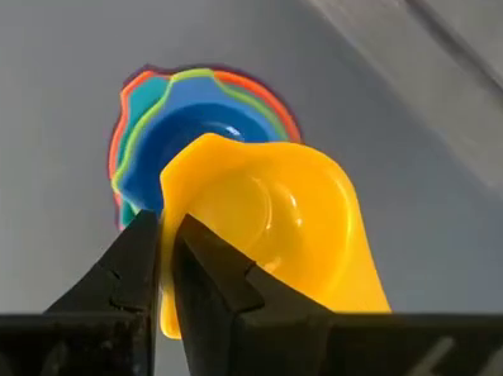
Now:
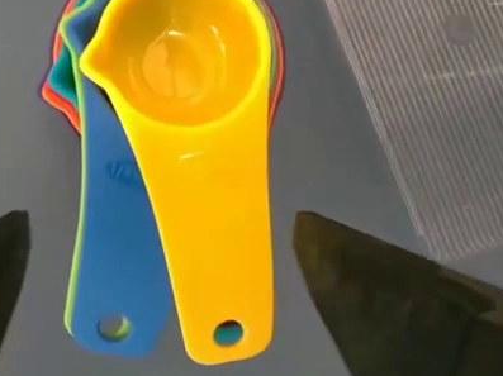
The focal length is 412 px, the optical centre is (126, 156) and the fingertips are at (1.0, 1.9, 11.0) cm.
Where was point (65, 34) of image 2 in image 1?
[119, 191]
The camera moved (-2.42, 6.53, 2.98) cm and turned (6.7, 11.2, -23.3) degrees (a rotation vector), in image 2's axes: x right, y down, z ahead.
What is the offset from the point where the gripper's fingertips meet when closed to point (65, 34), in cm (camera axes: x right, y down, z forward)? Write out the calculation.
In image 1: (119, 191)
Lens distortion: small
With the camera's turn undone = (119, 191) rotated by (-6.7, -11.2, 23.3) degrees = (15, 218)
Disparity in y = 218 - 34 = 184 px
Pixels from centre = 218 - 156 = 62 px
Depth = (focal length × move down - pixels from centre × move ahead) / disparity = (412 × 6.53 - 62 × 2.98) / 184 = (2690.36 - 184.76) / 184 = 2505.6 / 184 = 13.6 cm
Right of the camera = (x - centre x) × depth / focal length = (65 - 126) × 13.6 / 412 = -2.0 cm
Down from the camera = (y - centre y) × depth / focal length = (34 - 156) × 13.6 / 412 = -4.0 cm
Offset = (right, down, depth) - fingertips = (-2.0, -4.0, 13.6) - (1.0, 1.9, 11.0) = (-3.0, -5.9, 2.6) cm
Between the fingers? no
